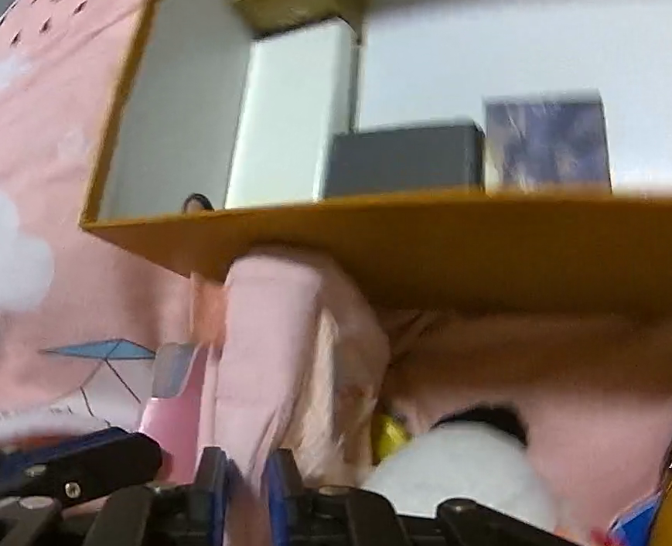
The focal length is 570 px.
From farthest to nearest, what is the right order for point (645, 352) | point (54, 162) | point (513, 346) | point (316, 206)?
1. point (54, 162)
2. point (513, 346)
3. point (645, 352)
4. point (316, 206)

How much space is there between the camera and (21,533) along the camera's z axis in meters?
0.07

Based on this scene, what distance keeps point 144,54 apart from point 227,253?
11.2cm

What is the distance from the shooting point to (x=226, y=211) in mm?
191

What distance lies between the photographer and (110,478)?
6.64 inches

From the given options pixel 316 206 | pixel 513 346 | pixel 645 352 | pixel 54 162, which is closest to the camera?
pixel 316 206

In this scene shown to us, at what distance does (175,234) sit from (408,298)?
103mm

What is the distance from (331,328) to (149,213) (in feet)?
0.37

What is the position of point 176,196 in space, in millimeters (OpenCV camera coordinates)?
(-77, -39, 275)

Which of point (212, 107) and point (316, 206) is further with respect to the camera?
point (212, 107)

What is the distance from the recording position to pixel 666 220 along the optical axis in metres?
0.14

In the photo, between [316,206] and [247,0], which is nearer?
[316,206]

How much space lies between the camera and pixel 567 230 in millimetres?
160

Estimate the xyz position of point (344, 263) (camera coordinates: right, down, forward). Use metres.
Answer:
(0.003, -0.004, 0.221)

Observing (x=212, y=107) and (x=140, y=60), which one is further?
(x=212, y=107)

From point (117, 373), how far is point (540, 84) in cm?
26.2

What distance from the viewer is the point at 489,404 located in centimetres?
23.7

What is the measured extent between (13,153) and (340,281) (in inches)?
8.25

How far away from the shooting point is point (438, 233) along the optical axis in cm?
17.9

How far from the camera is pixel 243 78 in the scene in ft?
1.07

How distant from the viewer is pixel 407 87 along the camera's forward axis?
1.013 ft

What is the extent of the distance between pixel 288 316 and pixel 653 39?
0.781ft

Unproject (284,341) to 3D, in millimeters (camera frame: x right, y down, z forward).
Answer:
(-16, 22, 183)
